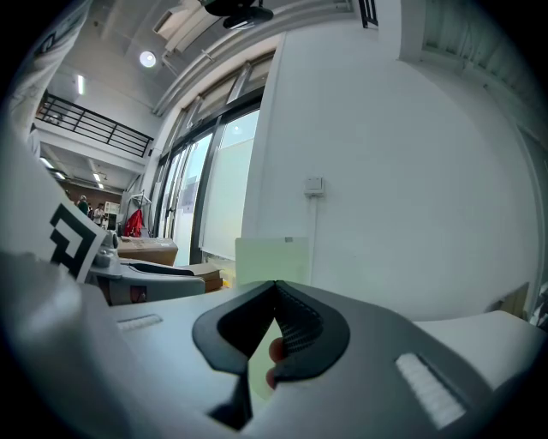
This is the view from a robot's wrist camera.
### From this vantage point, how far off is point (192, 123)?
Roughly 194.9 centimeters

### Depth estimate for point (282, 331), please.
Roughly 8.8 centimeters

### Measure how much further back point (278, 141) is relative to point (305, 179).
Roughly 11.8 centimeters

### What is the direct line distance between point (192, 123) and point (282, 331)?
Roughly 317.0 centimeters

### What depth does the camera see point (354, 108) at?
Roughly 49.8 centimeters

